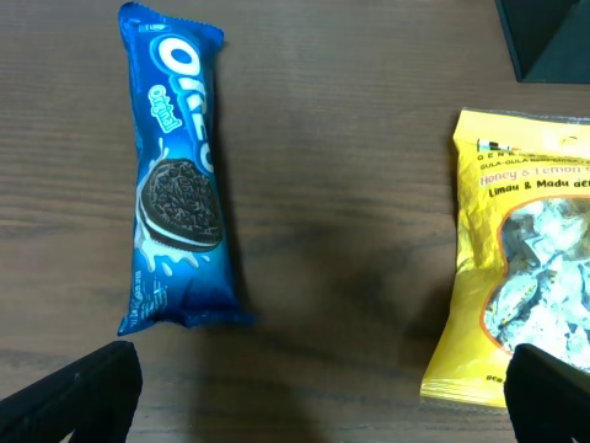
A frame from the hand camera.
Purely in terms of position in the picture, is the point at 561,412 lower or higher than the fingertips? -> The point at 561,412 is lower in the picture.
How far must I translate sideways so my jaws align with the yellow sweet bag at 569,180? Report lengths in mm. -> Something like 114 mm right.
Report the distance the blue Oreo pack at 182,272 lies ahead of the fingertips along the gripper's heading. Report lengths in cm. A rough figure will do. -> Close to 7 cm.
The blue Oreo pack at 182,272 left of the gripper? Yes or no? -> yes
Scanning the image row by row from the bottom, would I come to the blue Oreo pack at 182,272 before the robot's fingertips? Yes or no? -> No.
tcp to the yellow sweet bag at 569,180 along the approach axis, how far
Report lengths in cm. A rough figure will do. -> I'd say 10 cm.
